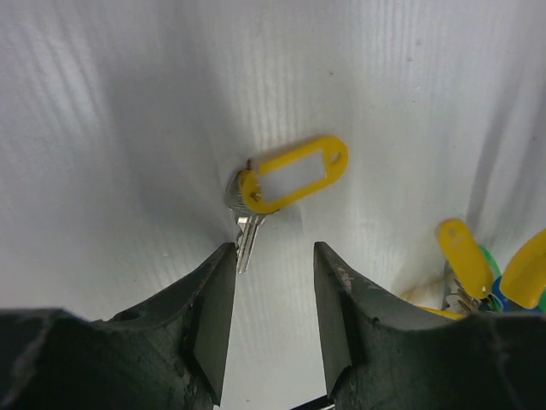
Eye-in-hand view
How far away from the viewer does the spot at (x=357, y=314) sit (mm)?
72 mm
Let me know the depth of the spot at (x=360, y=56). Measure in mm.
122 mm
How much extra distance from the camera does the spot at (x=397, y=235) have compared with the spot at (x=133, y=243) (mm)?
49 mm
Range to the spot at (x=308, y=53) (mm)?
116 mm
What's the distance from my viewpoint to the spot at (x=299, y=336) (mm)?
199 mm
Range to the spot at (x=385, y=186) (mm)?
159 mm
